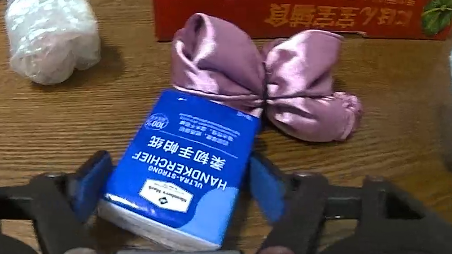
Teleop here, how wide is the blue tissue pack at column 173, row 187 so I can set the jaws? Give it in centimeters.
The width across the blue tissue pack at column 173, row 187 works out to 5.1 cm.

